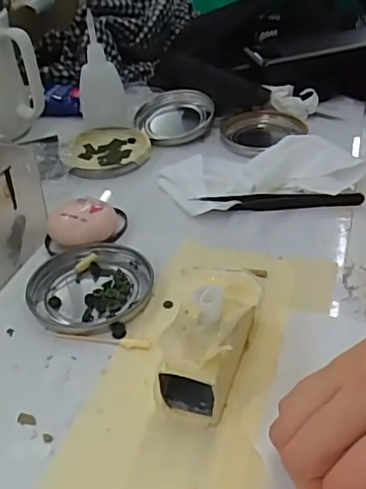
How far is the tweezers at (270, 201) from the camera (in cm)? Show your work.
Opposite edges: (197, 200), (364, 195)
Real size across the view ~ 12.7 cm
Apparent size = sqrt((364 - 197)**2 + (200 - 195)**2) = 167 px
Focal length ~ 570 px
Distance = focal length * real size / apparent size = 570 * 12.7 / 167 = 43.3 cm
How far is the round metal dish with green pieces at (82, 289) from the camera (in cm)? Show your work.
Opposite edges: (26, 289), (153, 289)
Real size across the view ~ 8.2 cm
Apparent size = 153 - 26 = 127 px
Distance = focal length * real size / apparent size = 570 * 8.2 / 127 = 36.8 cm
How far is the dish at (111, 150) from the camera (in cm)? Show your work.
Opposite edges: (60, 158), (151, 148)
Real size across the view ~ 8.3 cm
Apparent size = sqrt((151 - 60)**2 + (158 - 148)**2) = 92 px
Distance = focal length * real size / apparent size = 570 * 8.3 / 92 = 51.4 cm
